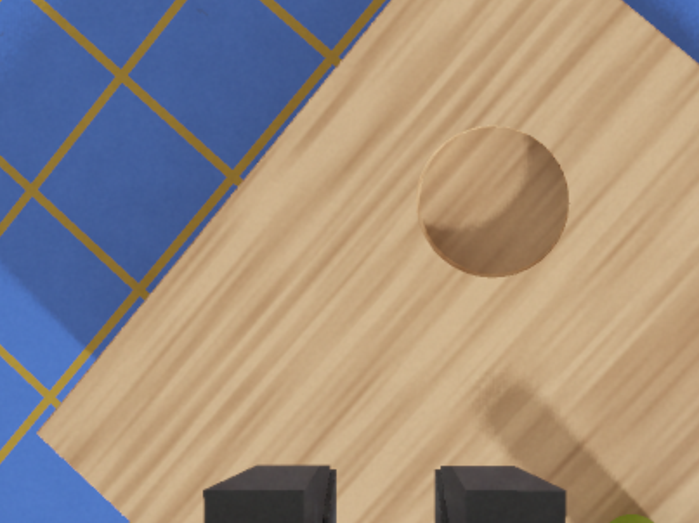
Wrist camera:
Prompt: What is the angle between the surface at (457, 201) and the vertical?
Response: 90°

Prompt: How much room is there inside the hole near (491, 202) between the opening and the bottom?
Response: 0.007 meters

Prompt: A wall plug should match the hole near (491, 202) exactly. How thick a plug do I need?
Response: 0.035 meters

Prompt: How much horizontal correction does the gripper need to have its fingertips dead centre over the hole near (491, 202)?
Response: 0.051 meters

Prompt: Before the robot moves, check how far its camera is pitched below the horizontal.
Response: 76°

